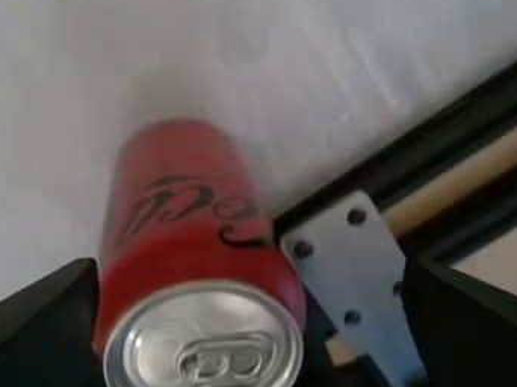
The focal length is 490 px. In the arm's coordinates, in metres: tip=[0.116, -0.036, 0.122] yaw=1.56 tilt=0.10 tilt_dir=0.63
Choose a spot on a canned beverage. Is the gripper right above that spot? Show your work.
Canned beverage: at (203, 295)
Going straight down, the gripper lands at: (241, 216)
Error right in the image: about -0.012 m
Error up in the image: about -0.004 m
Image right, in the arm's axes = (cos(yaw), sin(yaw)) = (cos(1.56), sin(1.56)) = (0.011, 1.000)
Image up, in the arm's axes = (-sin(yaw), cos(yaw)) = (-1.000, 0.011)
Move = error right * image right + error up * image up = -0.012 * (0.011, 1.000) + (-0.004) * (-1.000, 0.011) = (0.004, -0.012) m
New position = tip + move = (0.116, -0.036) + (0.004, -0.012) = (0.120, -0.048) m
Length of the move = sqrt(0.004^2 + (-0.012)^2) = 0.013 m
Lined up (within 0.02 m)? 0.013 < 0.02, so yes
